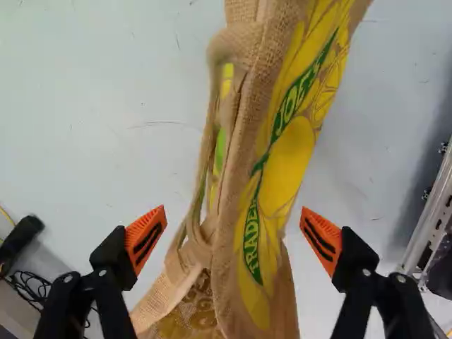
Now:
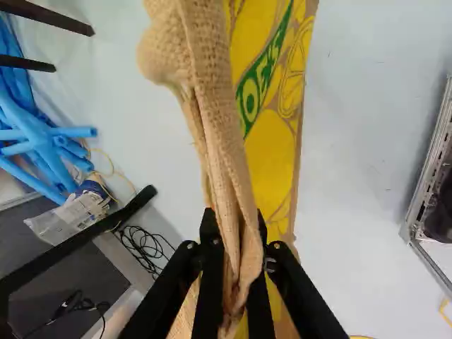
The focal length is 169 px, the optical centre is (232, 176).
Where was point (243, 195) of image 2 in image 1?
moved
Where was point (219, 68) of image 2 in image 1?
moved
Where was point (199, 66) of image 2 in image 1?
moved
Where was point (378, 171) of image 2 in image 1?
[362, 195]
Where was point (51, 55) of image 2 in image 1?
out of view
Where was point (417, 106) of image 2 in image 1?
[421, 98]
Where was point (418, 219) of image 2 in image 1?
[421, 267]
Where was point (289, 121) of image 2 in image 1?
moved
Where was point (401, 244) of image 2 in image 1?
hidden
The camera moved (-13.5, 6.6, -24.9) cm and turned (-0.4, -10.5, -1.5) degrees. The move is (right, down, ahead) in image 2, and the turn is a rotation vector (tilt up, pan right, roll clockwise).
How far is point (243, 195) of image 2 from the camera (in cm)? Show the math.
Match in image 1: it moved, so can't triangulate
Depth by eye ≈ 10.3 cm
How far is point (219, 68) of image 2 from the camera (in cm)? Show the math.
Match in image 1: it moved, so can't triangulate
Depth by eye ≈ 9.2 cm
